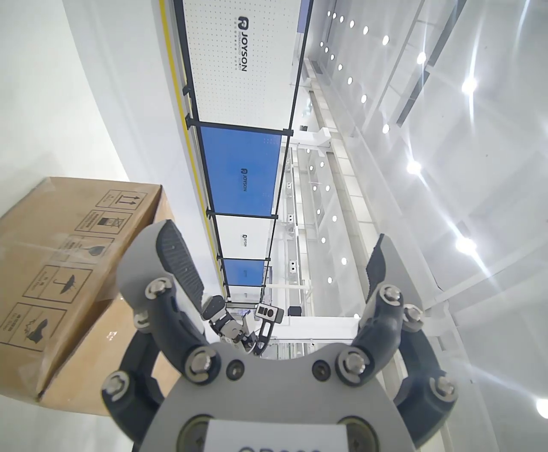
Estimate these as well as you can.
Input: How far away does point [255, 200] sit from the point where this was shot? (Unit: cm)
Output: 320.3
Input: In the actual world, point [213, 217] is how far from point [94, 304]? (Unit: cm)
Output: 341.0
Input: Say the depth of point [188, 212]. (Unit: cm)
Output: 248.5
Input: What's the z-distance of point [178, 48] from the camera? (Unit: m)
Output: 1.778
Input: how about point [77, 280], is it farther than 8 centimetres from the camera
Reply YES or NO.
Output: YES
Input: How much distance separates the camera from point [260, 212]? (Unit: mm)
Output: 3414
